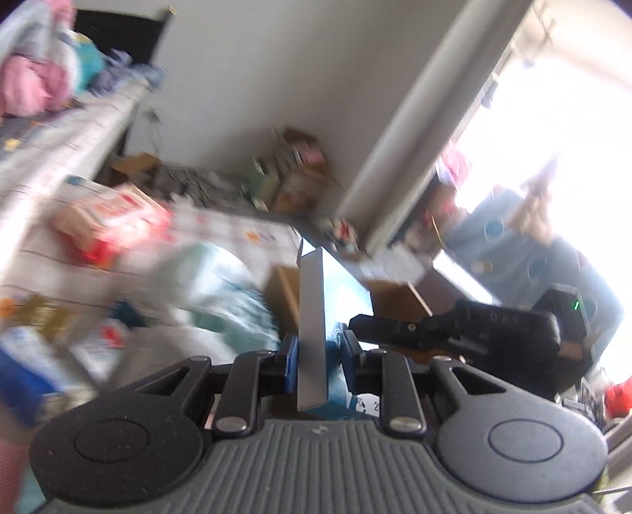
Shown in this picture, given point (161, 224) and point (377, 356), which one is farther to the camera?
point (161, 224)

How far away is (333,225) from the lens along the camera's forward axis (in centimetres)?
172.0

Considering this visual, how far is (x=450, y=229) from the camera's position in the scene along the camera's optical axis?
2534mm

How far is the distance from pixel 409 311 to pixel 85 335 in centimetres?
52.0

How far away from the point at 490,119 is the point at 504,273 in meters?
1.409

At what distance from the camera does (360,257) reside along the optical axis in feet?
5.836

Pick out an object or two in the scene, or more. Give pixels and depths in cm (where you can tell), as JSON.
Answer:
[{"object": "plaster box", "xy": [312, 328], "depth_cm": 14.2}, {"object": "chequered cloth", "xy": [32, 253]}]

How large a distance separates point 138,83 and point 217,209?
0.839 m

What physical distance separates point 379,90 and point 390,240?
3.369ft

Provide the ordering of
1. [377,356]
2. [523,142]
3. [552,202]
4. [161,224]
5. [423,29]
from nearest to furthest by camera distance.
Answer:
[377,356] < [161,224] < [423,29] < [552,202] < [523,142]

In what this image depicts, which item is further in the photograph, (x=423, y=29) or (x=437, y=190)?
(x=437, y=190)

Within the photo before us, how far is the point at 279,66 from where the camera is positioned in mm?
1502

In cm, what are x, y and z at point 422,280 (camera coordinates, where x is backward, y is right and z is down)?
(-135.0, 49.7, 4.5)

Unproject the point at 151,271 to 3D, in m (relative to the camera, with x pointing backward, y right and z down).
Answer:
(-0.308, -0.197, 0.001)

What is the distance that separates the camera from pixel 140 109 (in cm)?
135.0

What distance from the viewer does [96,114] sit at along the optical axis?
619mm

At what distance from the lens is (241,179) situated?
1.882m

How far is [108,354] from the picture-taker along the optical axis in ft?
0.729
